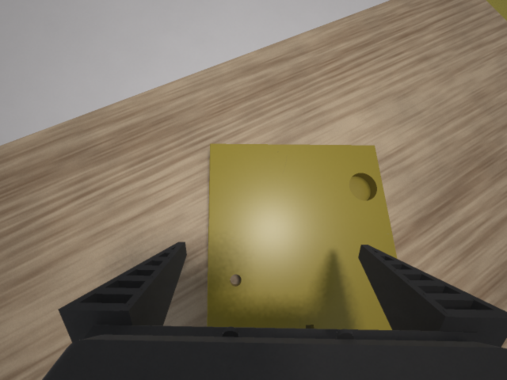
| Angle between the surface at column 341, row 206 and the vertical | 90° |
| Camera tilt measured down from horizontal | 74° |
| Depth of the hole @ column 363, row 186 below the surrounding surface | 8 mm |
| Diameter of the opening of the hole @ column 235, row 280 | 7 mm |
